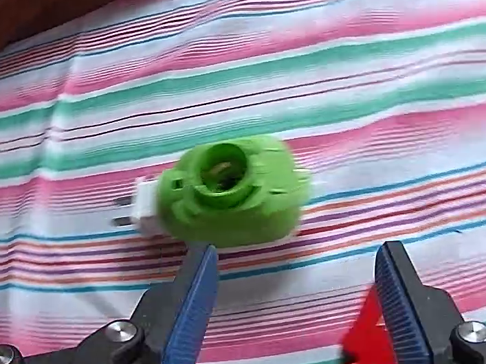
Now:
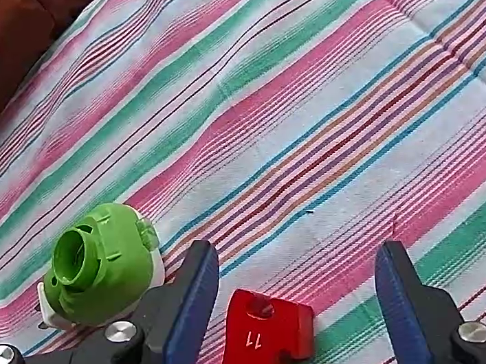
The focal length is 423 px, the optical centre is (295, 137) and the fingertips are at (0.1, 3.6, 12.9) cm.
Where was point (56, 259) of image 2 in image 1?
[192, 163]
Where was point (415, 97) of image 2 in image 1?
out of view
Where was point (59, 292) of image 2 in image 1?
[181, 197]
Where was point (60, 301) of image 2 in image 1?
[175, 206]
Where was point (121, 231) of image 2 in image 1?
[289, 169]
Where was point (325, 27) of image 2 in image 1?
out of view
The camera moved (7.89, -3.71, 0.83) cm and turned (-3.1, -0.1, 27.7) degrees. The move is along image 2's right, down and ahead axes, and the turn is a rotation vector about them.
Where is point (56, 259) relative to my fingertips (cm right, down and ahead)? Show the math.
Match in image 1: (192, 163)
Lens distortion: too large to triangulate
Depth by eye ≈ 17.0 cm
Right of the camera ≈ -11.2 cm
Down from the camera ≈ 5.7 cm
Offset = (right, down, depth) − fingertips = (-11.2, 5.7, 17.0) − (0.1, 3.6, 12.9) = (-11.3, 2.1, 4.1) cm
Is that point where the fingertips would close? no
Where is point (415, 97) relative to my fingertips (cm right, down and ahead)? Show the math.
Match in image 1: out of view, so can't triangulate
Depth by eye ≈ 18.2 cm
Right of the camera ≈ 5.3 cm
Down from the camera ≈ -1.8 cm
Offset = (right, down, depth) − fingertips = (5.3, -1.8, 18.2) − (0.1, 3.6, 12.9) = (5.2, -5.4, 5.3) cm
Is that point where the fingertips would close? no
